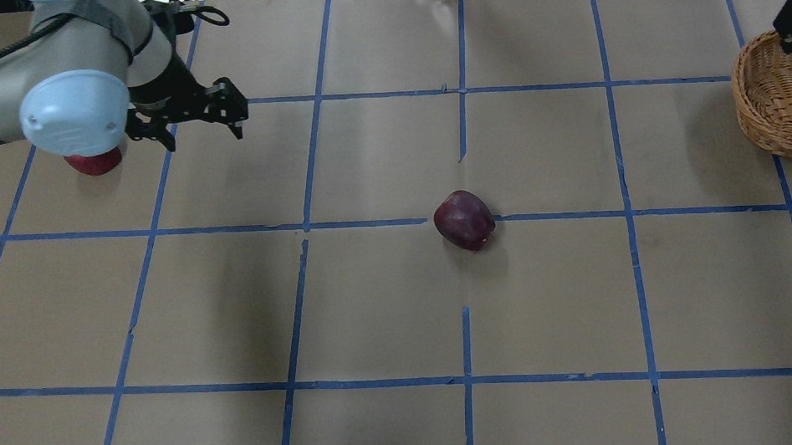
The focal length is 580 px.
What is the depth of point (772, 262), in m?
0.833
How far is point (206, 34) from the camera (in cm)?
106.7
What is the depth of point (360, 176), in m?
0.923
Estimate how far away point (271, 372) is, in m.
0.804
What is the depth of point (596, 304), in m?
0.824
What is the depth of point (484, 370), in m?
0.793
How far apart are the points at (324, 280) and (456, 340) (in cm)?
21.5
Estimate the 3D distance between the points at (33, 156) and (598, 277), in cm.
94.7
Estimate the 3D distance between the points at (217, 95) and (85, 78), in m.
0.233
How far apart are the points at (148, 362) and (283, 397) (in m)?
0.206
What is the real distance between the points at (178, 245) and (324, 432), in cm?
37.3
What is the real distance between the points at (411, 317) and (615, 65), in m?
0.545
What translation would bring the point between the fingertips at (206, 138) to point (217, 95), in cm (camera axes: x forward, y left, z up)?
-8.5, -4.9, 3.9
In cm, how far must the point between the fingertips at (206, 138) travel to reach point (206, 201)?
16.1
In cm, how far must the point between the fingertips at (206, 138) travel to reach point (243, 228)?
16.3
